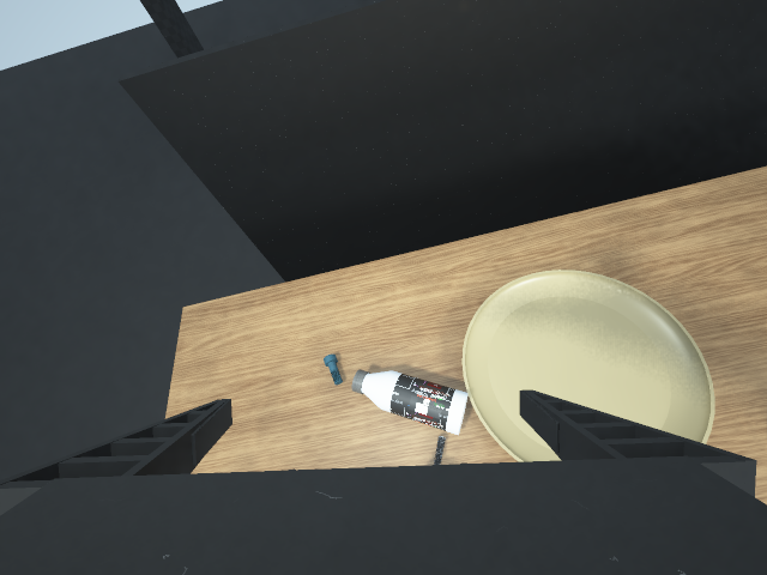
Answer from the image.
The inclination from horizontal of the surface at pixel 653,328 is 21°.
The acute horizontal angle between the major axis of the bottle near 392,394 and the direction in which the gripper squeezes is 21°.
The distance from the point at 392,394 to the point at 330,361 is 11.4cm.
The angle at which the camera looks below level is 58°.
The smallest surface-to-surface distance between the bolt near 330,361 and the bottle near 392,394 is 2.5cm.
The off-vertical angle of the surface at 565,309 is 90°.
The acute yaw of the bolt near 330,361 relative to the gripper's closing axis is 68°.
